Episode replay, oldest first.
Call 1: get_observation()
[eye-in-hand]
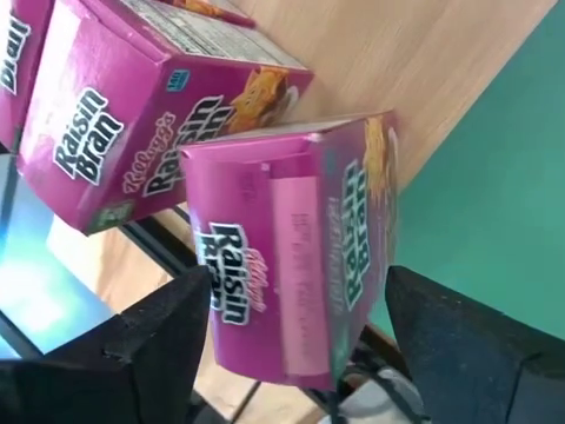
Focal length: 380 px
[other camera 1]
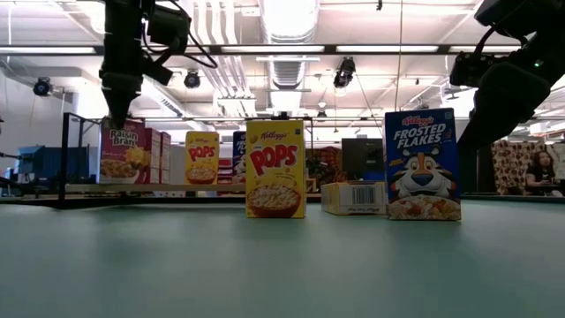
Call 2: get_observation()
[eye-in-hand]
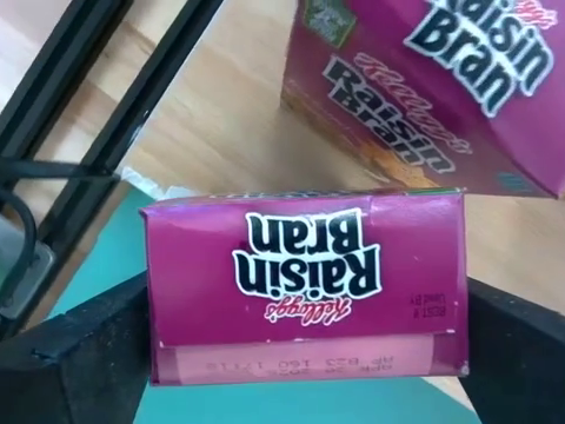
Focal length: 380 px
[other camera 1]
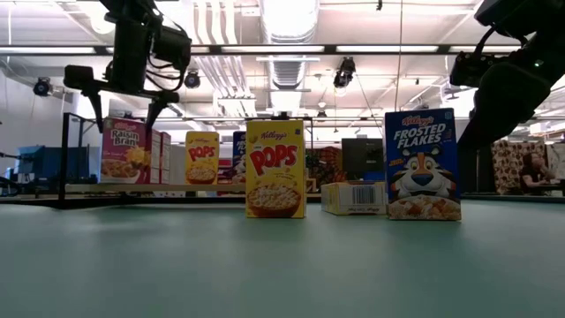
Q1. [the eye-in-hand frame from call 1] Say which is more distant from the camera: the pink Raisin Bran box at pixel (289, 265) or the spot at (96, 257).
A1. the spot at (96, 257)

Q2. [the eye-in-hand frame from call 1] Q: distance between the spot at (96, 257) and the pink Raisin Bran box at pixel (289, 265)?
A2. 35 centimeters

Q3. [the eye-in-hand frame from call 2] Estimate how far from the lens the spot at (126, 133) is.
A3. 22 centimeters

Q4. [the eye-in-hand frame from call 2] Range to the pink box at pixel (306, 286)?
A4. 8 centimeters

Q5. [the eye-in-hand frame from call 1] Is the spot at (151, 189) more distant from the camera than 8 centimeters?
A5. yes

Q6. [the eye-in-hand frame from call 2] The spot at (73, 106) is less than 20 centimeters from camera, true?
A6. no

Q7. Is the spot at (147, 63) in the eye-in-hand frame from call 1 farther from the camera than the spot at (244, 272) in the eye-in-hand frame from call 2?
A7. yes

